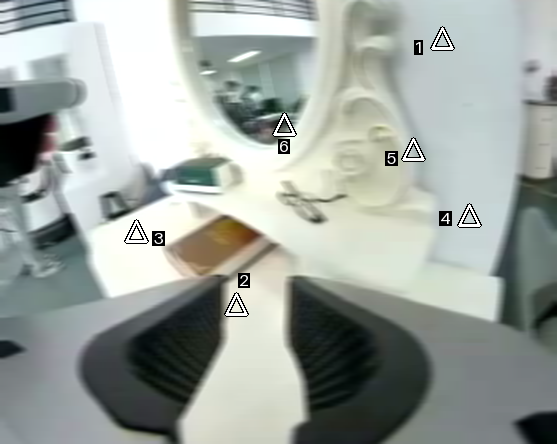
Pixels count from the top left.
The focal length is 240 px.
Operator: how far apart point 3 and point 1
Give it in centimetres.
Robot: The distance from point 3 to point 1 is 84.7cm.
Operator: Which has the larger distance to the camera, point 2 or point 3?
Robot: In this photo, of point 2 and point 3, the more distant one is point 3.
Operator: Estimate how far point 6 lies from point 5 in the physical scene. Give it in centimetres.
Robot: A straight line from point 5 to point 6 would be 26.1cm long.
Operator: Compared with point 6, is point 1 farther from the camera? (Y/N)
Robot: N
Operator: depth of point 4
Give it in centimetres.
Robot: The image puts point 4 at a depth of 31.2cm.
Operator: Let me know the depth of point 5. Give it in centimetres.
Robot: Point 5 sits 30.8cm from the camera.
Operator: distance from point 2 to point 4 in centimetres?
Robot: Point 2 and point 4 sit about 39.0cm from each other.
